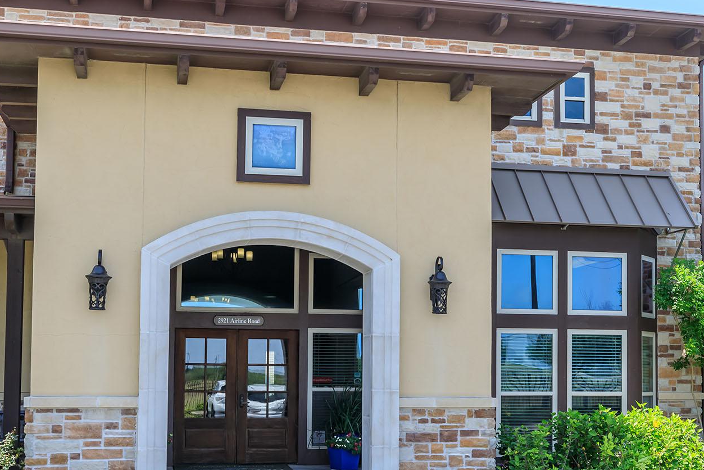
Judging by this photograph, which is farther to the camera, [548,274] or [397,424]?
[548,274]

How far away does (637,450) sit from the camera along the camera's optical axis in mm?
11020

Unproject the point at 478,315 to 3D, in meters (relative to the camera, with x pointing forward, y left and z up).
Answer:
(11.72, -1.54, -0.98)

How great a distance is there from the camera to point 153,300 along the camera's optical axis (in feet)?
35.8

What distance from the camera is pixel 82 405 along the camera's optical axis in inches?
418

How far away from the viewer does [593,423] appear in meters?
11.8

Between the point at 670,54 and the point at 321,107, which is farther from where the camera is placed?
the point at 670,54

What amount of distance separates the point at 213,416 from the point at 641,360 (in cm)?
664

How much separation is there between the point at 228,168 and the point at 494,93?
11.6 feet

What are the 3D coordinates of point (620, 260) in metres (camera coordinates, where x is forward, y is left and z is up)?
(14.48, -4.04, -0.38)

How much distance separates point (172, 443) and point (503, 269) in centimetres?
562

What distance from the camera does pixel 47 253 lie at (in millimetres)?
10748

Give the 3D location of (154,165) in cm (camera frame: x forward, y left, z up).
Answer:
(1120, 223, 78)

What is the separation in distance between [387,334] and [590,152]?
6215mm

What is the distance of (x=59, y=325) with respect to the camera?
421 inches

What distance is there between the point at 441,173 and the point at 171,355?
218 inches

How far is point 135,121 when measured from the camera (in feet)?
36.9

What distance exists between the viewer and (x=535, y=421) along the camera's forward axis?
14.1 metres

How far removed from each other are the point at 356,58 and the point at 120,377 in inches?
175

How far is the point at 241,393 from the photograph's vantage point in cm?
1496

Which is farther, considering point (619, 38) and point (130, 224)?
point (619, 38)
